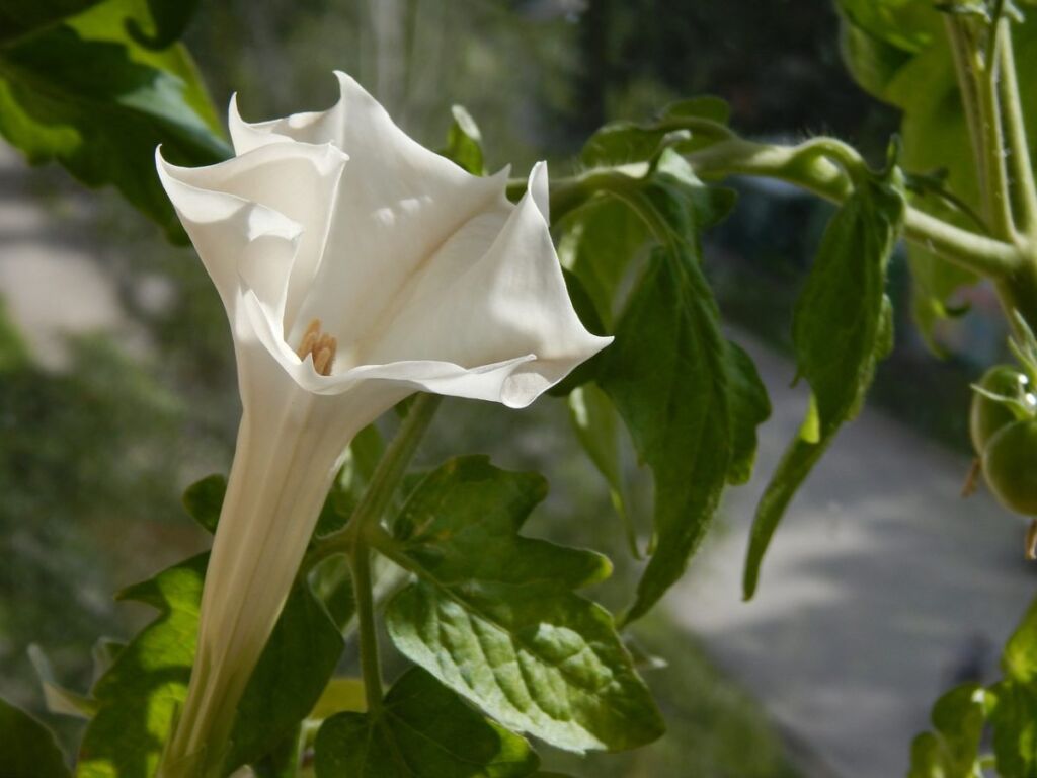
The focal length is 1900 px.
(1) How much length does the sunlit leaf at (833, 343) have?
A. 8.7 cm B. 4.3 cm
Solution: A. 8.7 cm
(2) Does the green branch at (838, 187) surpass 2 cm in width?
A. No B. Yes
Solution: A. No
(3) need width of the green leaf at (677, 376)
A. 23.7 cm B. 12.0 cm C. 6.1 cm D. 3.1 cm
Solution: D. 3.1 cm
